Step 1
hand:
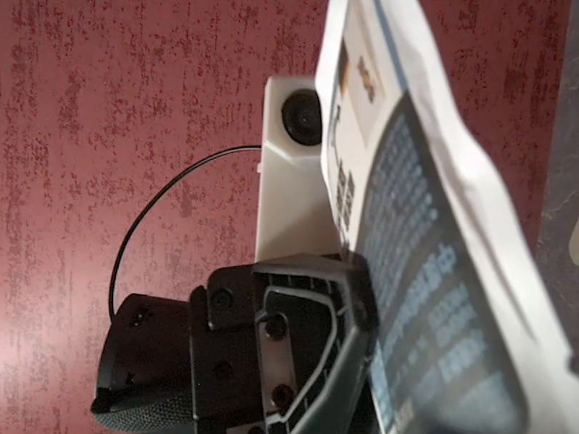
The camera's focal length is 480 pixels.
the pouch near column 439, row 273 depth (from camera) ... 3 inches
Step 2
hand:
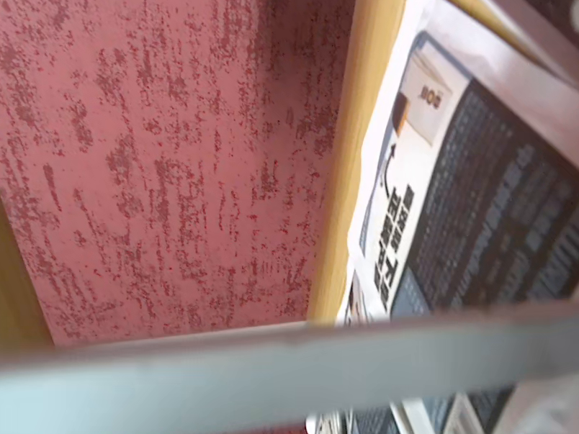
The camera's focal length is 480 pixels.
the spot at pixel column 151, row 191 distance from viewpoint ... 23 inches
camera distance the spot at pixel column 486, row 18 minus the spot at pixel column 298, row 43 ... -14 inches
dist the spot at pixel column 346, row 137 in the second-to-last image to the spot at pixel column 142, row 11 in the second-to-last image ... 23 inches
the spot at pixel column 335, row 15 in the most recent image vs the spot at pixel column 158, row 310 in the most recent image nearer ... The spot at pixel column 335, row 15 in the most recent image
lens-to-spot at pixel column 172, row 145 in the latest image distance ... 21 inches
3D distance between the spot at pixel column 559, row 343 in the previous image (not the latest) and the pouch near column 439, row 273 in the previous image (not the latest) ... 1 inch
